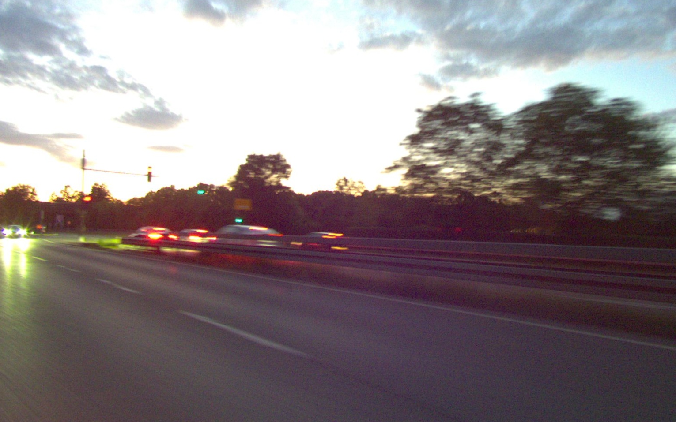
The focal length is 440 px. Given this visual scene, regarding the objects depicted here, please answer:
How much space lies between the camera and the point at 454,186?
33.6 metres

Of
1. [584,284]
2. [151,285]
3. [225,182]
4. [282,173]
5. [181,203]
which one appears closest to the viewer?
[584,284]

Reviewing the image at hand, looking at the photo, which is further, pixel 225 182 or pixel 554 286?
pixel 225 182

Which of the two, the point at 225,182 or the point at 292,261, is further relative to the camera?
the point at 225,182

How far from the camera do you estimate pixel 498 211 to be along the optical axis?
36325 millimetres

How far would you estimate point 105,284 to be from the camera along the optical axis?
10.7 metres

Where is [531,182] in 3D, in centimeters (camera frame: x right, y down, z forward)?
(1224, -175, 2791)

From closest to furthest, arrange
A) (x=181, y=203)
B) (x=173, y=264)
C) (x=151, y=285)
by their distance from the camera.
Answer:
(x=151, y=285) < (x=173, y=264) < (x=181, y=203)

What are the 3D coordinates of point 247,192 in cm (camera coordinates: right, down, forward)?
(-1078, -218, 5282)

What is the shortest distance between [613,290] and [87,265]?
17.1 m

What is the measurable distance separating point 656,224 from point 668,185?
16.5 ft

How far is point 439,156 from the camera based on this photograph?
109 feet

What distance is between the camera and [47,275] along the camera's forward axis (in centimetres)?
1309

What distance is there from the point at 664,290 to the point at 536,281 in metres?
1.76

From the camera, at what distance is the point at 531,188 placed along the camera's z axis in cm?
2774

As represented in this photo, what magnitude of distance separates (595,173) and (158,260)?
86.1 ft

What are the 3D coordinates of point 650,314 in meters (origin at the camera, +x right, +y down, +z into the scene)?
(4.84, 1.57, 6.80)

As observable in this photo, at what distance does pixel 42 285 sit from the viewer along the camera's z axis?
1073 centimetres

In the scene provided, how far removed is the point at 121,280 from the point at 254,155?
44.4m

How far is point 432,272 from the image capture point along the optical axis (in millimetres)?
8980

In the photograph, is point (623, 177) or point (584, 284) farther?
point (623, 177)

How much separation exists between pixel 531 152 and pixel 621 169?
542 centimetres

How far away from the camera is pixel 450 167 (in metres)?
35.8
